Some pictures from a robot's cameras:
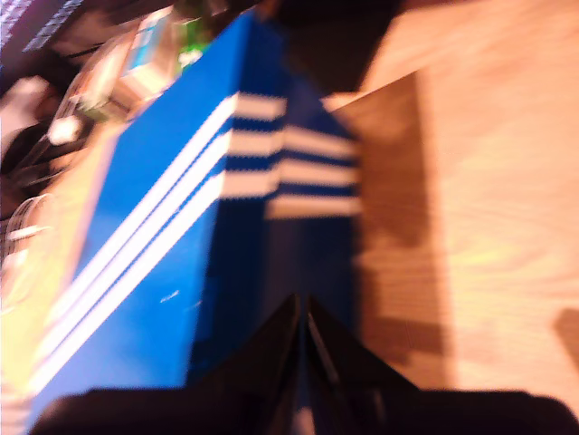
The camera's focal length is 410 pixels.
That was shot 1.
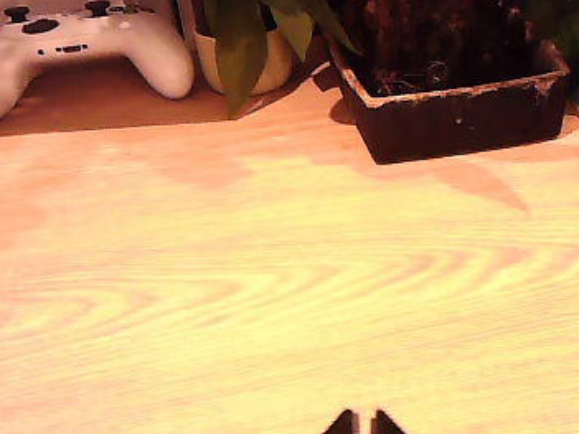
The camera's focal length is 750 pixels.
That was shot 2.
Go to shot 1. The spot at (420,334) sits 24.5 cm from the camera.
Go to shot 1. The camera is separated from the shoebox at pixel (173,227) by 21.7 cm.
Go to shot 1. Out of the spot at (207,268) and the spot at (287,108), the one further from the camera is the spot at (287,108).
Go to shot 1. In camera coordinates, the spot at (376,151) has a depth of 32.5 cm.
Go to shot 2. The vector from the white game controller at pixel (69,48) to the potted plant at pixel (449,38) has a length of 26.5 cm.
